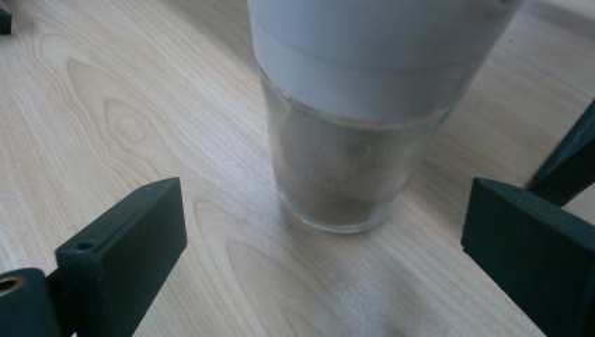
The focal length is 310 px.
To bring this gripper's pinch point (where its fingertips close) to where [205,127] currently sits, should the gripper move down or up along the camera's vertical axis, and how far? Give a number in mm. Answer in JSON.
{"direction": "up", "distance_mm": 25}

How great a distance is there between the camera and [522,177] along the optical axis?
124 mm

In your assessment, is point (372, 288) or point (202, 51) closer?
point (372, 288)

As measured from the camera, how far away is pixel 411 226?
0.373ft

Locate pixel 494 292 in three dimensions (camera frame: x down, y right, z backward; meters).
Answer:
(0.041, 0.066, -0.101)

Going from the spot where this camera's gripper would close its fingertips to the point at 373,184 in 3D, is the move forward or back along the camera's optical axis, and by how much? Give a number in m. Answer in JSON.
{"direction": "back", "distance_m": 0.024}

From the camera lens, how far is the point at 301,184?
0.301ft

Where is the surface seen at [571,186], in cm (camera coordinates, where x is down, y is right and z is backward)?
(0.6, 9.0, -9.9)

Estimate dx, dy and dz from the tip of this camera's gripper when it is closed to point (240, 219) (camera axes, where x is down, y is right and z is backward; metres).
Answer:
(0.013, -0.030, -0.003)

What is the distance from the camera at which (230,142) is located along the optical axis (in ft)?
0.443

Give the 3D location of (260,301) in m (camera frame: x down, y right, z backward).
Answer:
(0.044, -0.012, -0.100)

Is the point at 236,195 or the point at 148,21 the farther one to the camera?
the point at 148,21

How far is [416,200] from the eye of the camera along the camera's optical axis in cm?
11.9

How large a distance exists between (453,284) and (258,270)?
6.6 centimetres

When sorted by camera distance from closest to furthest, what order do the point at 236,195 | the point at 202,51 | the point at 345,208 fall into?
1. the point at 345,208
2. the point at 236,195
3. the point at 202,51

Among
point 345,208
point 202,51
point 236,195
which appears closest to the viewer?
point 345,208

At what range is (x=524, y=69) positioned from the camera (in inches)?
6.22

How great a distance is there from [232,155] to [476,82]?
127mm

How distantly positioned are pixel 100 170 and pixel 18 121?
55 millimetres

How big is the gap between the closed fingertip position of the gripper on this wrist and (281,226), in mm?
21

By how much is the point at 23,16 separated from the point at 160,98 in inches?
4.95

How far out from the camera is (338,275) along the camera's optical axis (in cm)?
10.4

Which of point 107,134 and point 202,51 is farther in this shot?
point 202,51

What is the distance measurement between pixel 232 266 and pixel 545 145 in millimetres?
141

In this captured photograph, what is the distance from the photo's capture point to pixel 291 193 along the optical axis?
0.340 ft

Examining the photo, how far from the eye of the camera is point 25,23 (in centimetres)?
18.5

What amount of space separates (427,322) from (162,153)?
0.119 metres
